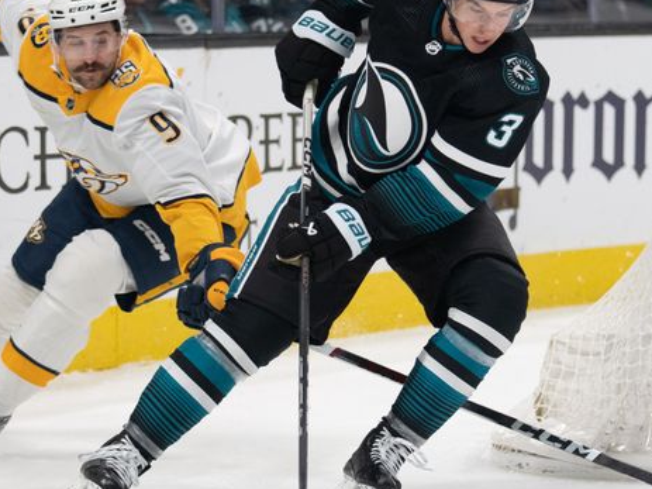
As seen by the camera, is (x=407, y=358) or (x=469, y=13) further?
(x=407, y=358)

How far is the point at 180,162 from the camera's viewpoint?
25.6 feet

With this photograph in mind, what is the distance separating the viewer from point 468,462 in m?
8.52

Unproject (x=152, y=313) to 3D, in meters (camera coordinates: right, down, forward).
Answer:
(-0.44, 0.17, 10.99)

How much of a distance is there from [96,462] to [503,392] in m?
2.85

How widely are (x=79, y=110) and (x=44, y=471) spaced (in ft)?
2.34

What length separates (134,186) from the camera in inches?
323

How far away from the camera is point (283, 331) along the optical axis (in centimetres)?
755

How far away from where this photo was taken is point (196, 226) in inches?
299

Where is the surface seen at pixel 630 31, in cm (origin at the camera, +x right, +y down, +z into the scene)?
(92, -65, 1317)

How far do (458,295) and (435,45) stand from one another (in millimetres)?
461

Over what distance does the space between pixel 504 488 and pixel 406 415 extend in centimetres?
58

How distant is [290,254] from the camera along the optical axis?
720cm

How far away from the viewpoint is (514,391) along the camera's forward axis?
10.3 meters

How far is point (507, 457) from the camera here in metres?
8.43

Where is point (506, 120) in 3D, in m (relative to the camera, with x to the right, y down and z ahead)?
(0.30, -0.21, 7.31)

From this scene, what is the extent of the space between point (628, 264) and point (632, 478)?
17.4 ft

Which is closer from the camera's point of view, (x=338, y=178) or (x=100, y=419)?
(x=338, y=178)

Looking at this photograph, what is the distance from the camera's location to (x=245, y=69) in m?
11.3

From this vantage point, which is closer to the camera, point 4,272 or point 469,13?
point 469,13

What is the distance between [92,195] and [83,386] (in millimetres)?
1817

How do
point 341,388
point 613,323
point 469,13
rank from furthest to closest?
point 341,388
point 613,323
point 469,13

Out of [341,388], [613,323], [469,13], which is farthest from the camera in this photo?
[341,388]
